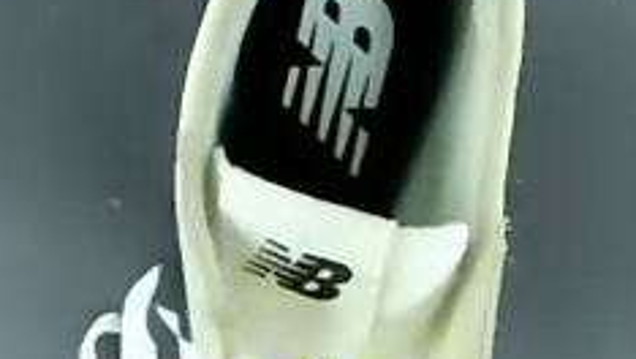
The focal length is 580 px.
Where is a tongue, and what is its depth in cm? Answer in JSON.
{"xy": [324, 278], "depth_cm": 10.9}
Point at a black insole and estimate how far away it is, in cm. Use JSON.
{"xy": [341, 66], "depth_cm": 17.1}
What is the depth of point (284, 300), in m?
0.112
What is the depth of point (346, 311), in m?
0.110
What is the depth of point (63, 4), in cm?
20.5
